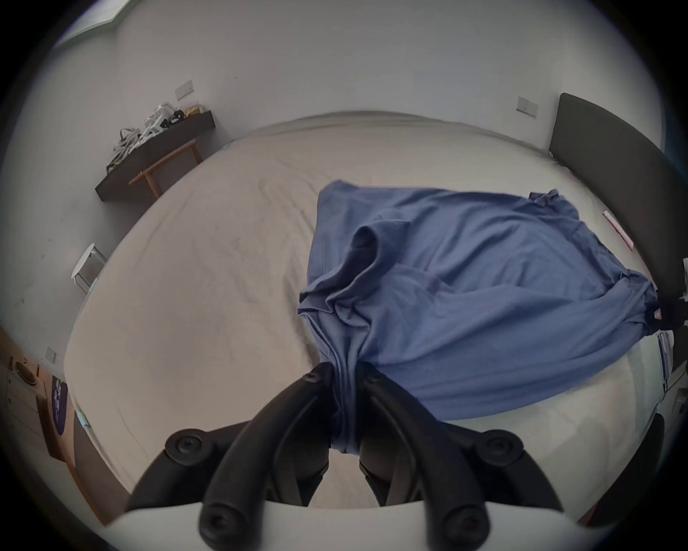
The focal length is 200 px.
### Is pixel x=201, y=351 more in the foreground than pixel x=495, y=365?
No

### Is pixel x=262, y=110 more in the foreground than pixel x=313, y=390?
No

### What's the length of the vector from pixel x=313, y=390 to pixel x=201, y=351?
0.176 m

